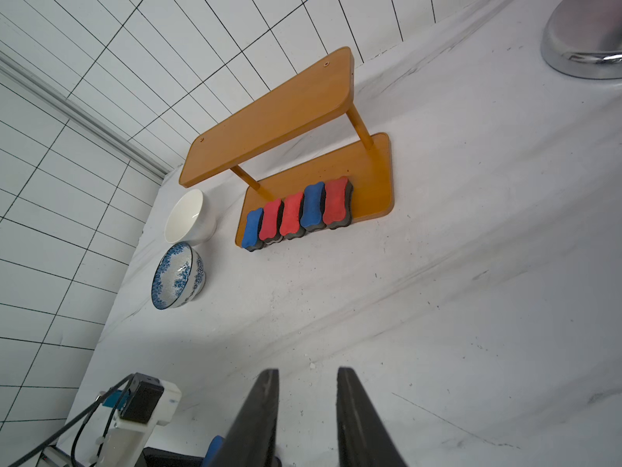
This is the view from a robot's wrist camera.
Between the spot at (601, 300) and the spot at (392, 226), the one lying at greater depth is the spot at (392, 226).
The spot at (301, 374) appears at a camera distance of 0.322 meters.
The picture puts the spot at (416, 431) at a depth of 0.240 meters.
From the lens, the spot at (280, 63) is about 0.575 meters away.
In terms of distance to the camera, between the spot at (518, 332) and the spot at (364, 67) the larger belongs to the spot at (364, 67).
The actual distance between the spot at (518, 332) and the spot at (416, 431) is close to 0.123 meters.
